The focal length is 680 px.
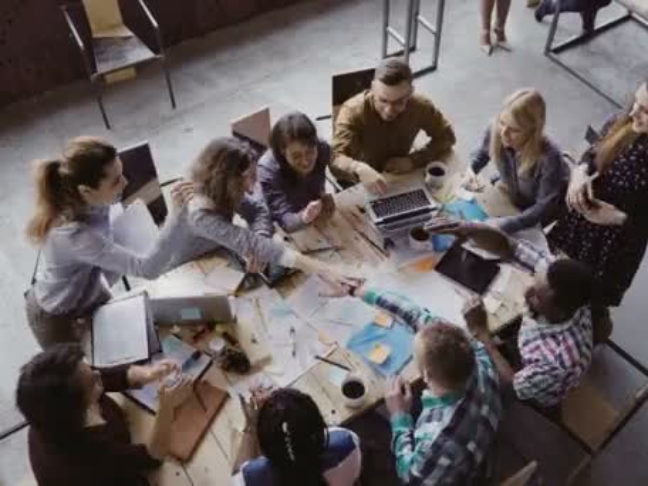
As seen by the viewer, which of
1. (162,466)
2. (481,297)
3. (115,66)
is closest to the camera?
(162,466)

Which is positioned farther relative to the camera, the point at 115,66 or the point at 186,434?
the point at 115,66

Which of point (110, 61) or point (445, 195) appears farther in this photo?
point (110, 61)

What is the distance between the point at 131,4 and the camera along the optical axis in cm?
468

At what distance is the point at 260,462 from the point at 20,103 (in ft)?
12.0

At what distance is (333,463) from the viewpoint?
2.04 metres

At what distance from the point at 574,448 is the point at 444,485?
1200mm

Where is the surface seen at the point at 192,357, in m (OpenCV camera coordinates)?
(-0.47, 0.41, 2.44)

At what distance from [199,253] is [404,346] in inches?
35.9

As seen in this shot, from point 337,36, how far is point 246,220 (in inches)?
109

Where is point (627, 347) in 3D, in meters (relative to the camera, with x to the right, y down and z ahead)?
(1.59, 0.55, 3.47)

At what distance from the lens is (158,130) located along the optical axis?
454cm

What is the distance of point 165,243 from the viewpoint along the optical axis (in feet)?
8.73

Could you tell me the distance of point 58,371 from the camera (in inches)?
78.2

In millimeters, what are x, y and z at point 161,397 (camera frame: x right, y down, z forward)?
(-524, 498, 2226)

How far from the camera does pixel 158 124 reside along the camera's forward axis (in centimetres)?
458

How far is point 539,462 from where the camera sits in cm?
305

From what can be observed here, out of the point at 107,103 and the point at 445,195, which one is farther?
the point at 107,103

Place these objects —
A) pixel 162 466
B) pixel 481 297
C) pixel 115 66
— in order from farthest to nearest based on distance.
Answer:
pixel 115 66
pixel 481 297
pixel 162 466

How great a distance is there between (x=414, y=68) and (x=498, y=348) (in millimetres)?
2828

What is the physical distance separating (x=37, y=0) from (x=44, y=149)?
931mm

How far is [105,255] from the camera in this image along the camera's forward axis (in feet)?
8.47

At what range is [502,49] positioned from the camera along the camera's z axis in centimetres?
515
